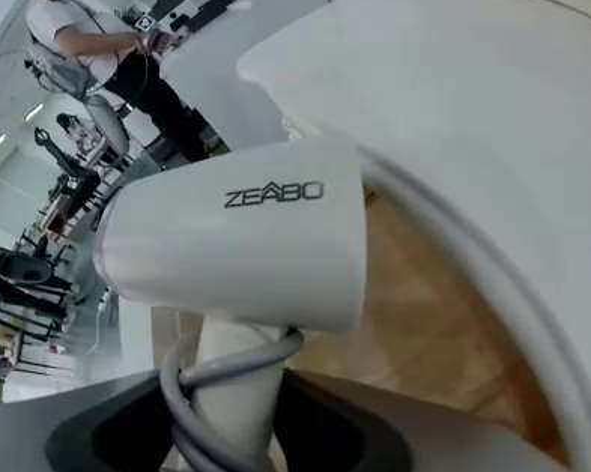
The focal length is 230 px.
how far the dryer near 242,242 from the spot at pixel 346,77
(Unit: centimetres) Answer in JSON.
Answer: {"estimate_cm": 12.5}
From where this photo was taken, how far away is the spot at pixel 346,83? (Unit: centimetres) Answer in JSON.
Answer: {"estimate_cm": 12.7}
